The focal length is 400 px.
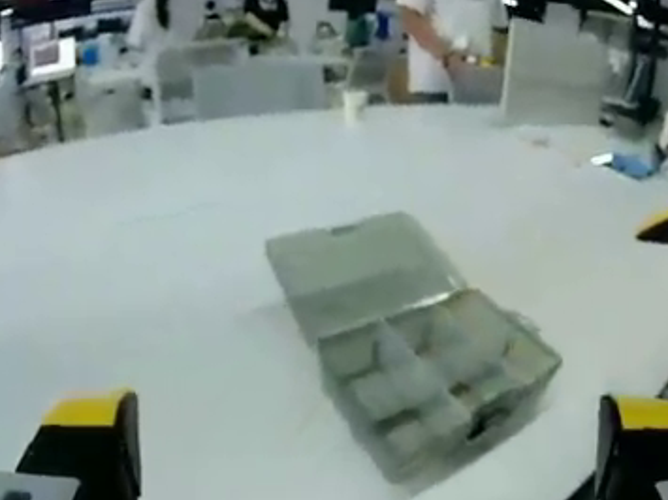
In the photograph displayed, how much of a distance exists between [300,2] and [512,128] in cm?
404.6

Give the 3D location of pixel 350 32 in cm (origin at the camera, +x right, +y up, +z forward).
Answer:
(13.2, 203.4, 336.5)

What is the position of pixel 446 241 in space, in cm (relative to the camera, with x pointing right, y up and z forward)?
(15.3, 1.1, 52.9)

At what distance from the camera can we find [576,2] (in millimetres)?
3886

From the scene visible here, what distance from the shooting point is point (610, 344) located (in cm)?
34.4

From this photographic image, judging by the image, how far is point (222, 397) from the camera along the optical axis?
0.992ft

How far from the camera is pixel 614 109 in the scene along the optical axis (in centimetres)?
147.5

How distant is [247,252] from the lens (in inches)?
19.39

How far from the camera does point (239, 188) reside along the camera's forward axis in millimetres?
669

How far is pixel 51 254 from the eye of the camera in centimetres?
46.6

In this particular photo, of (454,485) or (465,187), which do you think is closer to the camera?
(454,485)

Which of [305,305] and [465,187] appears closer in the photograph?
[305,305]

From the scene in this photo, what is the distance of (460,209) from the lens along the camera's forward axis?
24.32 inches

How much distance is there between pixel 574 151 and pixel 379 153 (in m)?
0.634

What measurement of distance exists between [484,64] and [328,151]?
98.0 centimetres

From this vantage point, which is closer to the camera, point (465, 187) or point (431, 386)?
point (431, 386)

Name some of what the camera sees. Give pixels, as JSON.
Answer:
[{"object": "clear compartment box", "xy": [411, 341]}]

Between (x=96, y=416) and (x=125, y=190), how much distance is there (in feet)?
2.231
